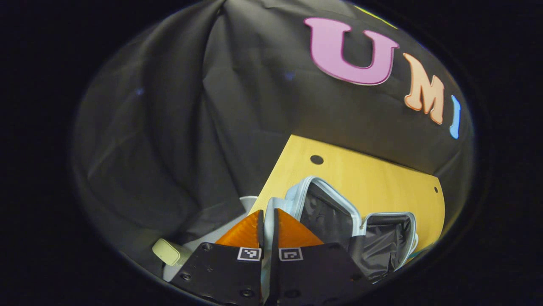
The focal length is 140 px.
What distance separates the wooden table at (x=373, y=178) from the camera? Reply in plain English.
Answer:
About 44.6cm from the camera.
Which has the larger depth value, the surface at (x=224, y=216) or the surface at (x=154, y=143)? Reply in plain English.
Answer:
The surface at (x=224, y=216) is further.
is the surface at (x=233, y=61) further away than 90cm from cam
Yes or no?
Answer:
no
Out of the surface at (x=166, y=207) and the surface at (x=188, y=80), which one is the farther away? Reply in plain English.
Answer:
That's the surface at (x=166, y=207).
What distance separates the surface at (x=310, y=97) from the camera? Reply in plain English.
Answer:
About 46.0cm.
